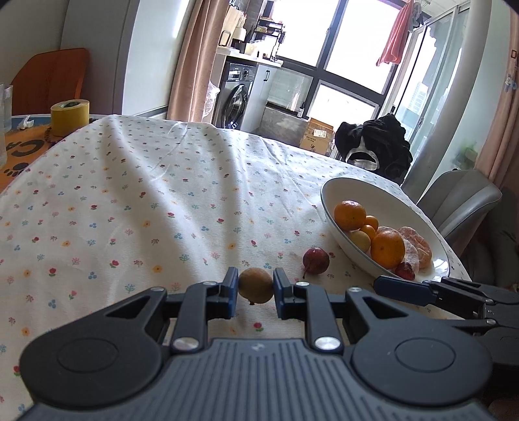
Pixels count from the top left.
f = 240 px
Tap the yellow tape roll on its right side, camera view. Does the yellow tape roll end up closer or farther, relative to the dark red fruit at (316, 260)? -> farther
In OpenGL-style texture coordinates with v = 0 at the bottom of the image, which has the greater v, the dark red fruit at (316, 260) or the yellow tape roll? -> the yellow tape roll
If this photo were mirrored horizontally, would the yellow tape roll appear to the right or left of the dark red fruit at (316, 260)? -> right
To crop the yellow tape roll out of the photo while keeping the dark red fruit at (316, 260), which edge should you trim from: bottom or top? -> top
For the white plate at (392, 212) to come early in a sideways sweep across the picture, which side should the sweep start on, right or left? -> right
